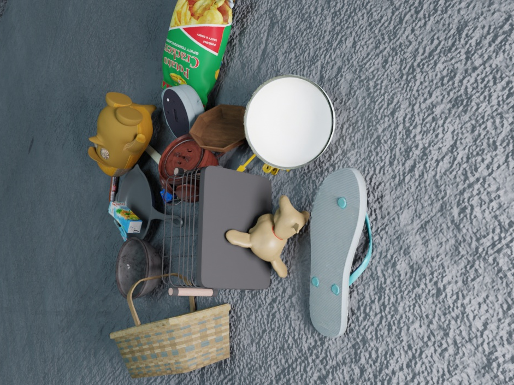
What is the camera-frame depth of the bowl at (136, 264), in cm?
118.6
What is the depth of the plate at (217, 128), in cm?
100.2
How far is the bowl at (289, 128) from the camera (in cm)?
84.4
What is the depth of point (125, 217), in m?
1.23
